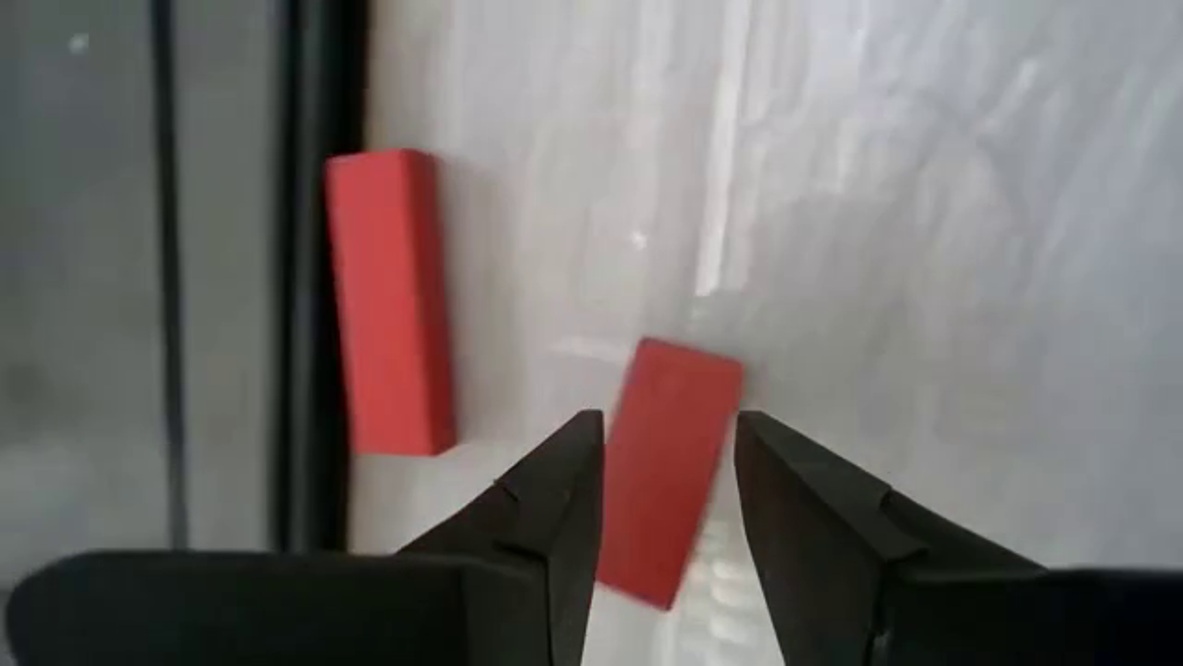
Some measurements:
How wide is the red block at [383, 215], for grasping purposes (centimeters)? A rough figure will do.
Roughly 3 cm.
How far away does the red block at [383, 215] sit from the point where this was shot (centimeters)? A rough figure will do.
Roughly 17 cm.
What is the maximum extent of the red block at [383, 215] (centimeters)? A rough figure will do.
Roughly 9 cm.
